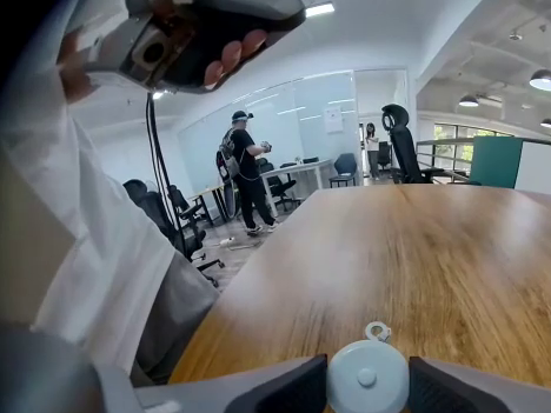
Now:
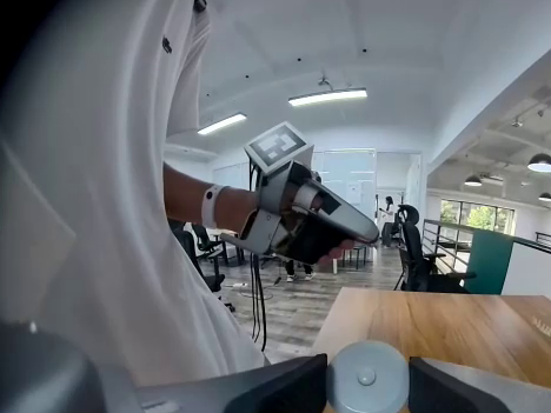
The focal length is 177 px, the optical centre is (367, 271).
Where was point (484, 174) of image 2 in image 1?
[480, 94]
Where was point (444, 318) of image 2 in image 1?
[454, 201]
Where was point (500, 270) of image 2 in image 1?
[509, 174]
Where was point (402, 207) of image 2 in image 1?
[387, 111]
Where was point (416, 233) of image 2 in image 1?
[408, 137]
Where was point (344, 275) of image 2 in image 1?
hidden
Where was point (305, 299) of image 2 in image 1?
hidden
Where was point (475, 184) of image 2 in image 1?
[470, 104]
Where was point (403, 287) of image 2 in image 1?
hidden
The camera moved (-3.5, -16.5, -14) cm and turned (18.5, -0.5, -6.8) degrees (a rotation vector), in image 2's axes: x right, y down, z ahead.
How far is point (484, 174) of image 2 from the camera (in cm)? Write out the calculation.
In image 1: (480, 94)
Lens distortion: too large to triangulate
Estimated depth ≈ 422.9 cm
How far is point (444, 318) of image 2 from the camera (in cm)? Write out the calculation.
In image 1: (454, 201)
Lens distortion: too large to triangulate
Estimated depth ≈ 54.3 cm
